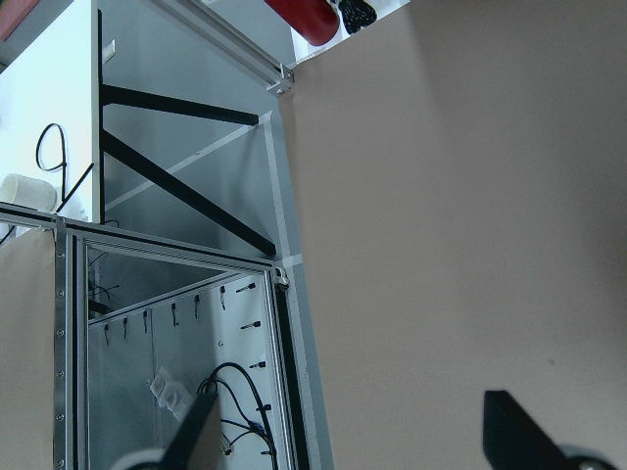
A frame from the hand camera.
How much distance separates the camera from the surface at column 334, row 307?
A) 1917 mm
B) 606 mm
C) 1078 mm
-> B
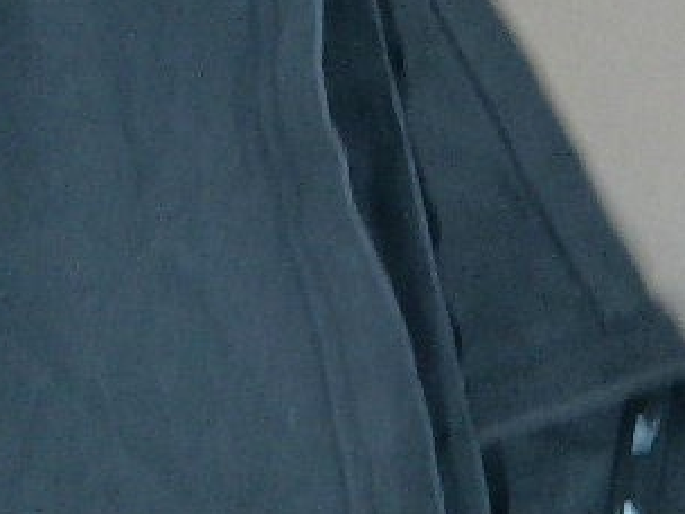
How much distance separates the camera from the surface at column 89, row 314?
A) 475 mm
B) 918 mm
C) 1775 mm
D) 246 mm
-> D
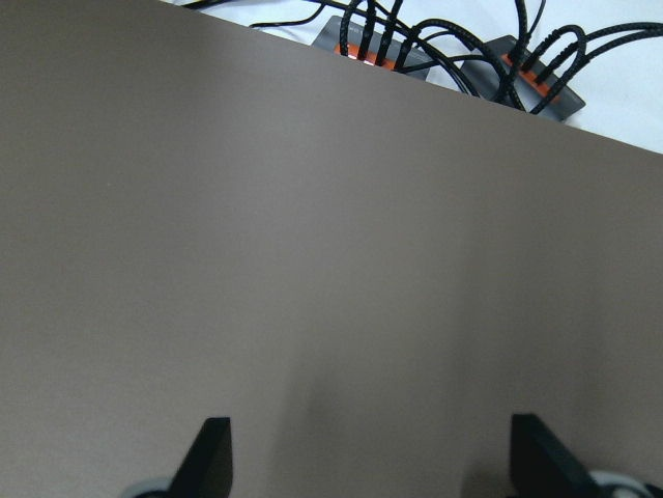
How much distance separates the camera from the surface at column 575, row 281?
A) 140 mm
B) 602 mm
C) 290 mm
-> C
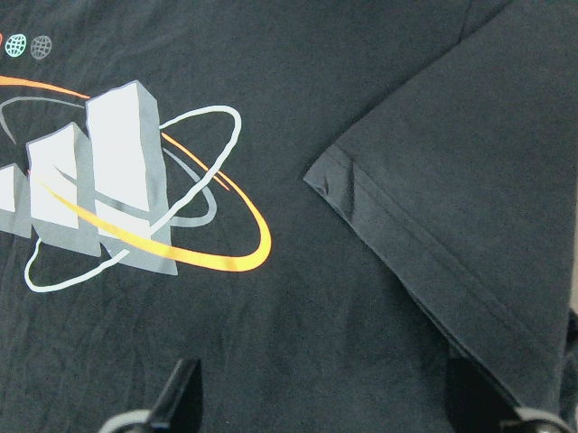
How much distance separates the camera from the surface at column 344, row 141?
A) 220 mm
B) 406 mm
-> A
